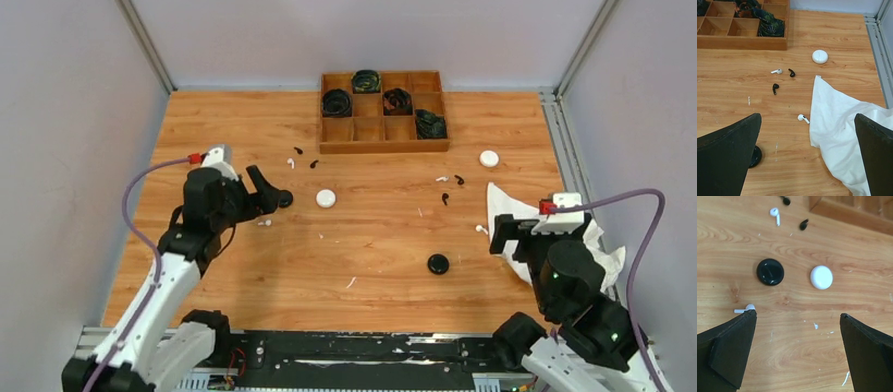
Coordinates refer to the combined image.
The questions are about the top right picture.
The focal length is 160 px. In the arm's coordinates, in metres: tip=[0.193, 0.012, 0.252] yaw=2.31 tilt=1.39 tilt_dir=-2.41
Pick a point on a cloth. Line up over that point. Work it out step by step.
Cloth: at (848, 127)
Going straight down, the gripper lands at: (802, 159)
Error right in the picture ≈ 0.099 m
Error up in the picture ≈ 0.063 m
Picture right, in the arm's axes = (cos(yaw), sin(yaw)) = (cos(2.31), sin(2.31)) = (-0.674, 0.739)
Picture up, in the arm's axes = (-sin(yaw), cos(yaw)) = (-0.739, -0.674)
Move = error right × picture right + error up × picture up = 0.099 × (-0.674, 0.739) + 0.063 × (-0.739, -0.674) = (-0.113, 0.031) m
Goal = tip + move = (0.193, 0.012) + (-0.113, 0.031) = (0.080, 0.043) m
Distance to move = √((-0.113)² + 0.031²) = 0.117 m
Lined up before moving (within 0.02 m)? 0.117 ≥ 0.02, so no
